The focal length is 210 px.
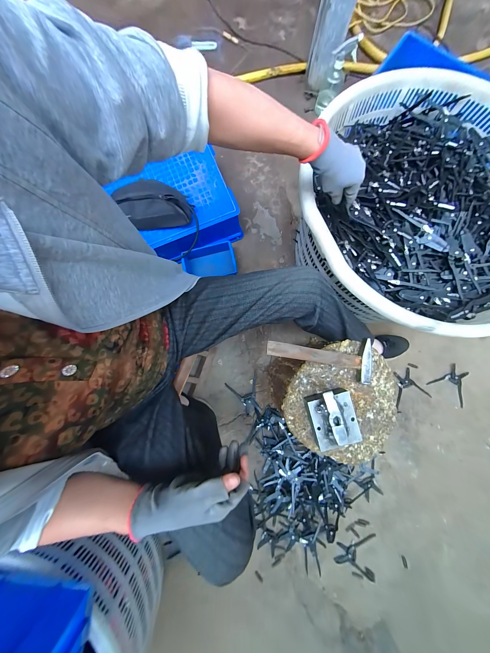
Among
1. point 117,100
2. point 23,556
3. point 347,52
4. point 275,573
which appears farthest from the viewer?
point 347,52

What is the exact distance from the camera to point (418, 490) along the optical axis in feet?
2.275

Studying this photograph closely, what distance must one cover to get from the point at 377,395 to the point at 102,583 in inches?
28.34

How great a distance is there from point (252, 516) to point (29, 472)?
1.066 feet

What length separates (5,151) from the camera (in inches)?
5.05

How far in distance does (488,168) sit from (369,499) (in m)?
1.033

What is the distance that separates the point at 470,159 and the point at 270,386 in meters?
0.828

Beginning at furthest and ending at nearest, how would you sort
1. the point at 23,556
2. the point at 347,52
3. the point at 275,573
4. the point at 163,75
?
the point at 347,52, the point at 275,573, the point at 23,556, the point at 163,75

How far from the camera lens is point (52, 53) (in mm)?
141

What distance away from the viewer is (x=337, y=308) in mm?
497

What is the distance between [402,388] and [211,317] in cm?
74.4

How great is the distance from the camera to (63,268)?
0.593 ft

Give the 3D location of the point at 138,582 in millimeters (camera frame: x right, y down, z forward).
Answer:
(-270, 653, 525)

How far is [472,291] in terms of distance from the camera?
0.474m

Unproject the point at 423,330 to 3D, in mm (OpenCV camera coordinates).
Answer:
(366, 7, 422)

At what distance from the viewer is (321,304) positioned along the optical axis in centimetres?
45.5

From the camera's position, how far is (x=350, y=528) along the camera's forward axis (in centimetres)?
67.1

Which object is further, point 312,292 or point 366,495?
point 366,495

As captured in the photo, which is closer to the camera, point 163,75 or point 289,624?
point 163,75

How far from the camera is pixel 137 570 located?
1.767 ft

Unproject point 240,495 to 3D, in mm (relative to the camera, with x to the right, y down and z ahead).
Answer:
(-7, 227, 276)

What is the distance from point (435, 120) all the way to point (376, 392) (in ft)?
2.483

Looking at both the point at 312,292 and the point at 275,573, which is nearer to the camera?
the point at 312,292
